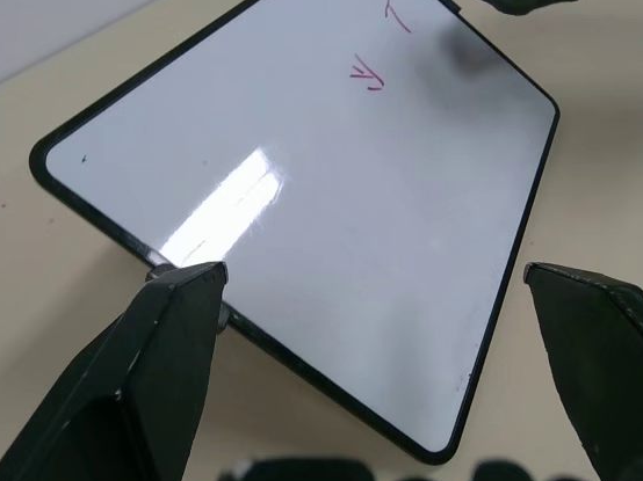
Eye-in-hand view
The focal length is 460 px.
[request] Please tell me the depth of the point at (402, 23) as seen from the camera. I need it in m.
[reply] Roughly 0.286 m from the viewpoint.
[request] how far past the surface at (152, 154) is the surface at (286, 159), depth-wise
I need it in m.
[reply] Just about 0.028 m.
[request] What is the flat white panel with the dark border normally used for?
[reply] Writing and erasing notes
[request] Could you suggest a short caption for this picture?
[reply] Gripper over a small whiteboard
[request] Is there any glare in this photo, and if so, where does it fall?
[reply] Yes, on the whiteboard's glossy surface
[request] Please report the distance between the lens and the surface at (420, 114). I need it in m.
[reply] 0.260 m from the camera.
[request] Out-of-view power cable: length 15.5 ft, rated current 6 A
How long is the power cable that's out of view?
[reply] 15.5 ft
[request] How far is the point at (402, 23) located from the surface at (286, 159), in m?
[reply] Approximately 0.144 m.
